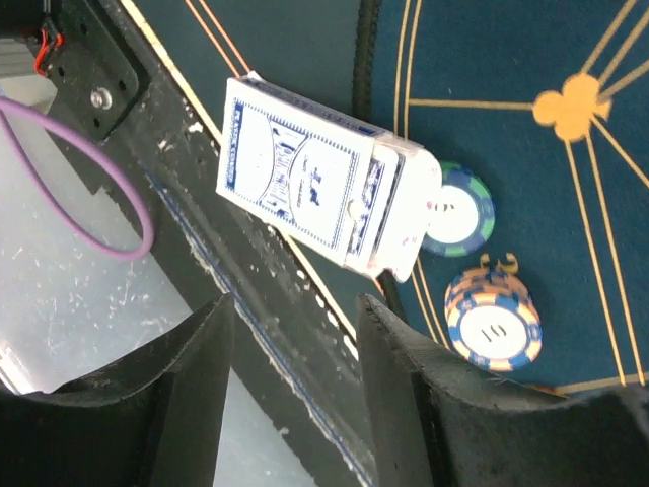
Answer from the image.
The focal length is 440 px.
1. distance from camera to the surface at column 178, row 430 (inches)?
3.1
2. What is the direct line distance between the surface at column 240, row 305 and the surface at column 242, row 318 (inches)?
0.4
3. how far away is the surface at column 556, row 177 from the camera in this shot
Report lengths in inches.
7.4
